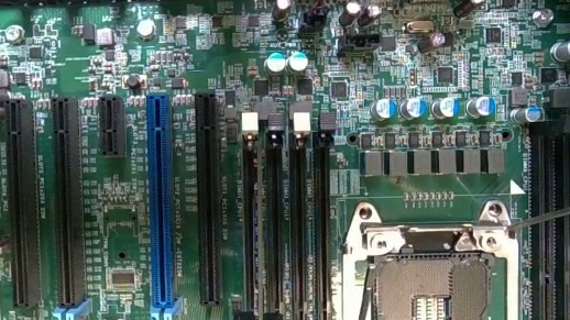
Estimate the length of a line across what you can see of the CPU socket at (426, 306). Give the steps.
Physical span ≈ 8.1 cm
Edge pixels: (333, 308), (518, 305)
Span in pixels = √((518 − 333)² + (308 − 305)²) = 185 px
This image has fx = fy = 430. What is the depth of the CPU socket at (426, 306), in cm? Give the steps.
Depth = focal length × physical span / span in pixels = 430 × 8.1 / 185 = 18.8 cm
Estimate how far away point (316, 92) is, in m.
0.19
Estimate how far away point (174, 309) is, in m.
0.18
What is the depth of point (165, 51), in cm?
19.0
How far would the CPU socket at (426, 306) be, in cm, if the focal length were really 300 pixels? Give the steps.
Depth = focal length × physical span / span in pixels = 300 × 8.1 / 185 = 13.1 cm
